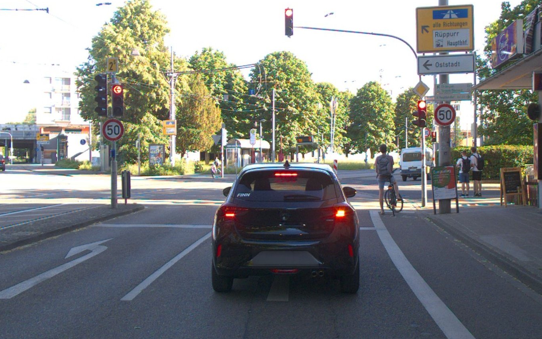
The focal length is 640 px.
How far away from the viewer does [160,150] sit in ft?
186

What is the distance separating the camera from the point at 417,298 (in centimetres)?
706

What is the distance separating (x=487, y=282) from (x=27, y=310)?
209 inches

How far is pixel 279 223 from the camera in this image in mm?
6956

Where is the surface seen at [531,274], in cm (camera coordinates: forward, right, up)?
(793, 327, -126)

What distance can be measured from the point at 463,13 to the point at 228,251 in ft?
41.0

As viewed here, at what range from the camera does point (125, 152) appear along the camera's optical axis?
60.6 m

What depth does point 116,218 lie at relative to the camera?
52.4ft

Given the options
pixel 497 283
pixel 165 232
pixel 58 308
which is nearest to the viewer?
pixel 58 308

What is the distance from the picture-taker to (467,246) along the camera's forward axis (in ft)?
36.0

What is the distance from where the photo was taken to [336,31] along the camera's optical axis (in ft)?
67.8

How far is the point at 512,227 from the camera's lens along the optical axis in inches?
491

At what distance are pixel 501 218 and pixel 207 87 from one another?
61.1 m

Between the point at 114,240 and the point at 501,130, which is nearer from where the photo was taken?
the point at 114,240

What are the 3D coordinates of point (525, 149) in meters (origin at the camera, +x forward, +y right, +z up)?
(35.68, 14.40, 1.06)

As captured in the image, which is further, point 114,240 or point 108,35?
point 108,35

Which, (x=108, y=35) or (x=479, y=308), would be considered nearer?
(x=479, y=308)

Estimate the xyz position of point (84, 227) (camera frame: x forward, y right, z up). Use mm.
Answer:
(13824, -3912, -1168)

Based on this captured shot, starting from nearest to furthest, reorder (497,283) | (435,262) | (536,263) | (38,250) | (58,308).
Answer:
(58,308) < (497,283) < (536,263) < (435,262) < (38,250)

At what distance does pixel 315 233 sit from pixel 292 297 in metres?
0.69

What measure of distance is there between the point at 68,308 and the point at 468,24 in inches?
541

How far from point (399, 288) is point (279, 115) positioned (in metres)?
70.0

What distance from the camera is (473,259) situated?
9.67 metres
